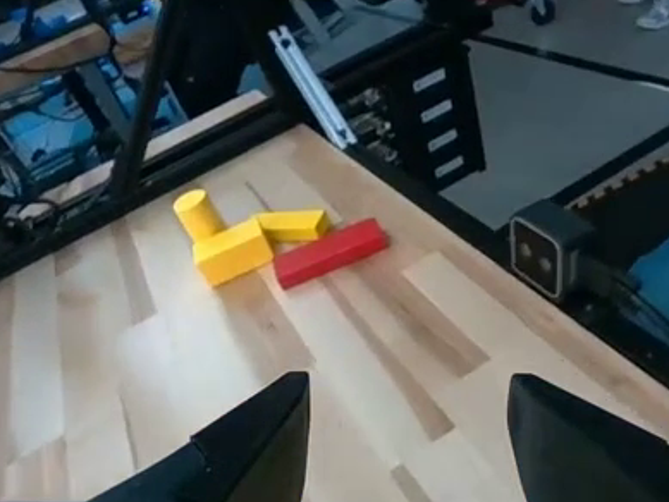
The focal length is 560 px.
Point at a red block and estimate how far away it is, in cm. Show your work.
Location: (344, 246)
Opposite edges: (277, 275), (382, 230)
Size in the image = √((382 − 277)² + (275 − 230)²) = 114 px
Real size ≈ 8.8 cm
Depth = focal length × real size ÷ size in the image = 560 × 8.8 ÷ 114 = 43.2 cm
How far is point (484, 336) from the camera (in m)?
0.344
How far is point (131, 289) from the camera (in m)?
0.507
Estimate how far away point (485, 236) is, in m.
0.410
